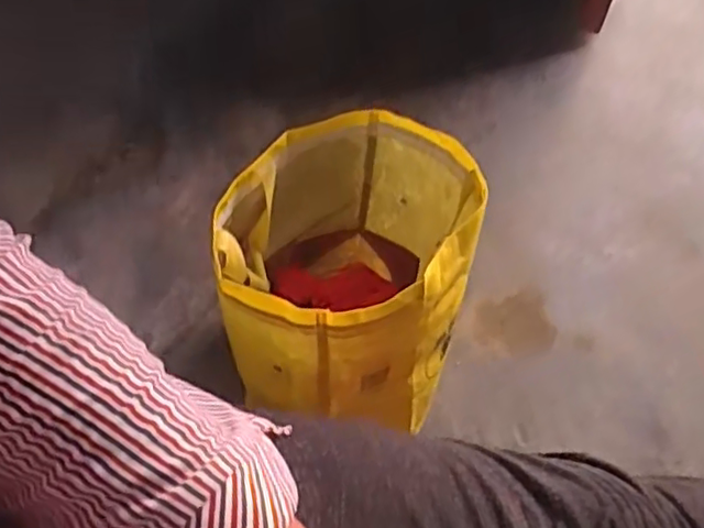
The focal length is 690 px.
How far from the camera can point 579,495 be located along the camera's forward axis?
0.401m

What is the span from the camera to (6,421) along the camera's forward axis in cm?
24.5

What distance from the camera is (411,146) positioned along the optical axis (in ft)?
2.296

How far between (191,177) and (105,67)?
22.83 inches

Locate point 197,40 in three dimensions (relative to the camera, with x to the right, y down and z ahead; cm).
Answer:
(-27.4, -39.7, 122.8)

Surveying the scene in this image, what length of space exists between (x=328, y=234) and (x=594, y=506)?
0.483 metres

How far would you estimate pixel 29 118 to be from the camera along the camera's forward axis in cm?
146.4

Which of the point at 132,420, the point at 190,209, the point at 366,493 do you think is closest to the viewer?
the point at 132,420

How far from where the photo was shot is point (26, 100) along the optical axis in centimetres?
143.4

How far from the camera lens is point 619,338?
0.839m

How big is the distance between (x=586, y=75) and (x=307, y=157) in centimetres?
61.0

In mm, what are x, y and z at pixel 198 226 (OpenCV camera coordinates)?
(-193, -48, 873)

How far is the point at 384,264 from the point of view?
2.831 feet

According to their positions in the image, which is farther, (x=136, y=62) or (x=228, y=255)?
(x=136, y=62)

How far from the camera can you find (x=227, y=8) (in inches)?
46.86

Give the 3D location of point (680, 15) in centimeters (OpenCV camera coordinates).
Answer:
(57.9, -43.8, 122.1)

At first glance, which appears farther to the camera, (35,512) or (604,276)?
(604,276)

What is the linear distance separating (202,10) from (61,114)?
0.409 metres

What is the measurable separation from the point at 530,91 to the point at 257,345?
26.32 inches

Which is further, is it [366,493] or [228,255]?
[228,255]

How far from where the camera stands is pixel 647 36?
118.1 centimetres

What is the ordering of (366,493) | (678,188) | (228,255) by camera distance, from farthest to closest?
(678,188) → (228,255) → (366,493)

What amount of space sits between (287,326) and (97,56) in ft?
3.171
